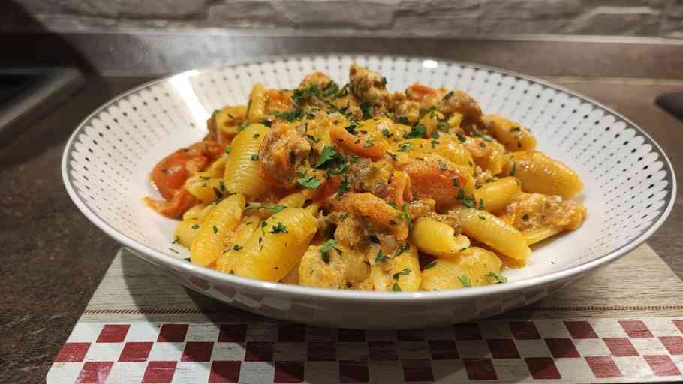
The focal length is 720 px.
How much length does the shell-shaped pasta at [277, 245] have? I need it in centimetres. 3.2
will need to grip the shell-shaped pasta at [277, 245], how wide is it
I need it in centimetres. 1.8
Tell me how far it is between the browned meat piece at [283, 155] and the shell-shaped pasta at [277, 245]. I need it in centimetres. 4.0
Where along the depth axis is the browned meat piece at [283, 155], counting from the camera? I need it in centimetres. 26.5
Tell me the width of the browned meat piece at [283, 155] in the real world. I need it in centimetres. 1.8
